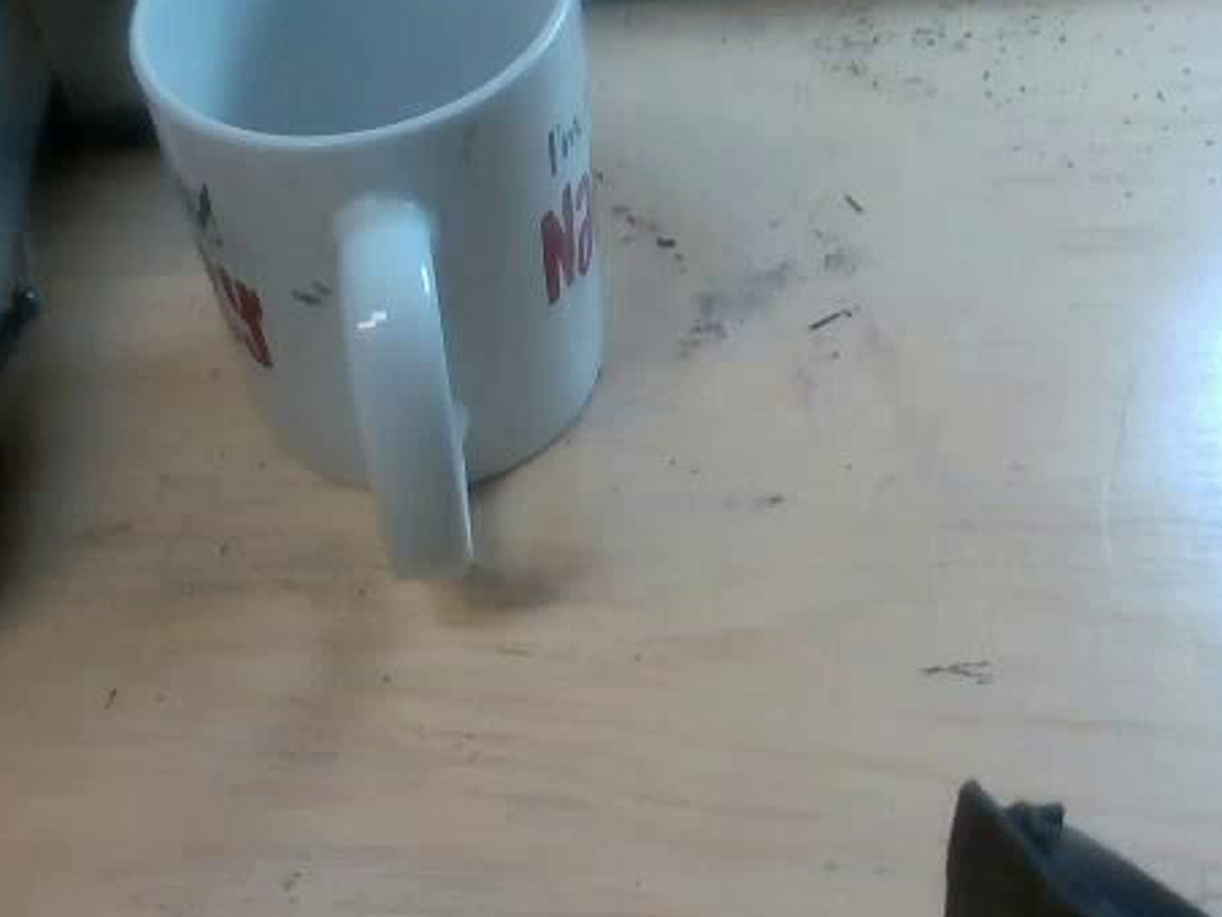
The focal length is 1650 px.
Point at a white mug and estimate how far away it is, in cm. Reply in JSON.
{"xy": [366, 174], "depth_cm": 28.1}
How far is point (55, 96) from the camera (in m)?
0.423
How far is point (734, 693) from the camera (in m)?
0.313
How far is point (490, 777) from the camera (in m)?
0.310
